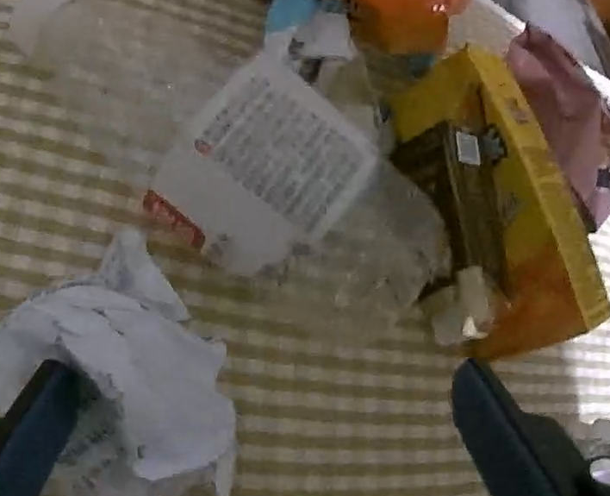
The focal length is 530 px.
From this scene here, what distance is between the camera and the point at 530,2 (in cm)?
40.1

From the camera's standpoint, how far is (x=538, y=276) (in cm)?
19.4

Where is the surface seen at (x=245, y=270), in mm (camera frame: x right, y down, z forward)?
(-18, 7, 158)

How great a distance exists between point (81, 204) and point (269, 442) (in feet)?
0.344

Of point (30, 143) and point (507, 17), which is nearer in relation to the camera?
point (30, 143)

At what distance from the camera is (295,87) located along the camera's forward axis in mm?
159

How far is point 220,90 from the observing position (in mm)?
151

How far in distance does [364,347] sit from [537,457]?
0.126 m

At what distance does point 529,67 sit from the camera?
22.7 cm

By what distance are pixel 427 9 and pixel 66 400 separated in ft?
0.629

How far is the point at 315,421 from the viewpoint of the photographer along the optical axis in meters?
0.185

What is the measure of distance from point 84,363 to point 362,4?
0.160m

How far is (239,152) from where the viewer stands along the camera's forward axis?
14.8cm

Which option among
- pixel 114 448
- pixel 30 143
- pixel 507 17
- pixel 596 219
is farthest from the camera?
pixel 507 17

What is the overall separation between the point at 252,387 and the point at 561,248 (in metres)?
0.127

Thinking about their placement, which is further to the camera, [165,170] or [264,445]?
[264,445]

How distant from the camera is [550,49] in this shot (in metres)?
0.219

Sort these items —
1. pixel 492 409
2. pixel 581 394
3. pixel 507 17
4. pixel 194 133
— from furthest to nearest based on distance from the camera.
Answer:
pixel 507 17 > pixel 581 394 > pixel 194 133 > pixel 492 409

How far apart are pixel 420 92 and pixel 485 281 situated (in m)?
0.099

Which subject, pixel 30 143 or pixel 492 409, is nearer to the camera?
pixel 492 409

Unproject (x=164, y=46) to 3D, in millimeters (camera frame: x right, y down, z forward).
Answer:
(-46, -66, 162)

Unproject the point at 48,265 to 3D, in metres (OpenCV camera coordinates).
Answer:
(-0.083, 0.006, 0.159)

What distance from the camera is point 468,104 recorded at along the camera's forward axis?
212 millimetres
